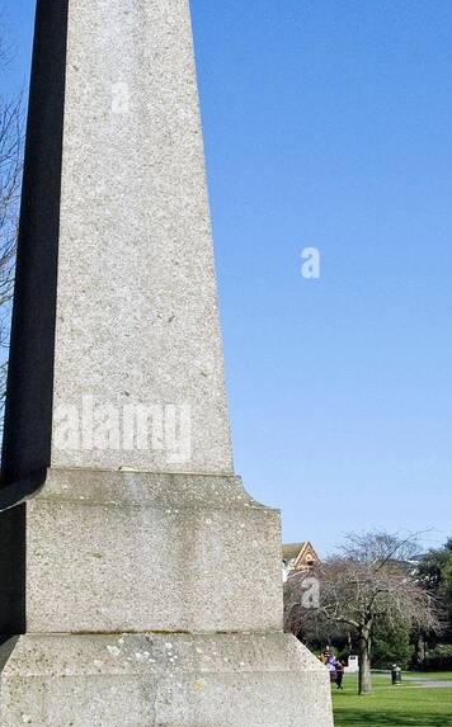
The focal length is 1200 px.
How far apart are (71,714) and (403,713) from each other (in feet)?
99.0

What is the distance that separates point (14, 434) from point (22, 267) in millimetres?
711

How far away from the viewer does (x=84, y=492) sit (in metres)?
4.10

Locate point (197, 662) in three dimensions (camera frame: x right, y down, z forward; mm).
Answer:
(-93, 1003, 3935)

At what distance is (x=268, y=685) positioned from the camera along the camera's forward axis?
4.00 metres

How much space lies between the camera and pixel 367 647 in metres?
44.8

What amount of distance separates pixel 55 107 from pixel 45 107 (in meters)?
0.21

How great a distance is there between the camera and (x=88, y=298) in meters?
4.42

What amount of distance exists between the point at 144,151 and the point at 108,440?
1168 millimetres

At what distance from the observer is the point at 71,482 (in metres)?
4.12

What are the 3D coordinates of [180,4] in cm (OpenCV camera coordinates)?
(-19, -143, 498)

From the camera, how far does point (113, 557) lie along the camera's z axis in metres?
4.03

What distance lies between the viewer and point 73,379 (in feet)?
14.2

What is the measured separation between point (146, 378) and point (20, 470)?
2.11ft

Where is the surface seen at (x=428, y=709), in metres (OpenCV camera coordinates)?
(5.75, 9.84, 33.72)

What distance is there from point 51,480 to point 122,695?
0.80 meters

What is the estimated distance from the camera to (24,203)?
509 centimetres

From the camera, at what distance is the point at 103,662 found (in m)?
3.79
